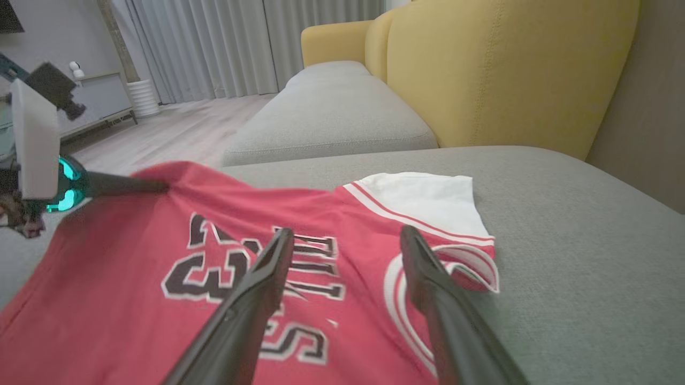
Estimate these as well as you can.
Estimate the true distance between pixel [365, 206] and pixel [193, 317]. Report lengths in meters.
0.172 meters
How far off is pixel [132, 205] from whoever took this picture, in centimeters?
27.8 centimeters
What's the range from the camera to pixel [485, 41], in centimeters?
49.3 centimeters
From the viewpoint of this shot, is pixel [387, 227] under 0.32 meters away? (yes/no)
yes
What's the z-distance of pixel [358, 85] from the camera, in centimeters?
114.5 centimeters
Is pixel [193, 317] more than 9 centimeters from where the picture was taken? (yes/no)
yes
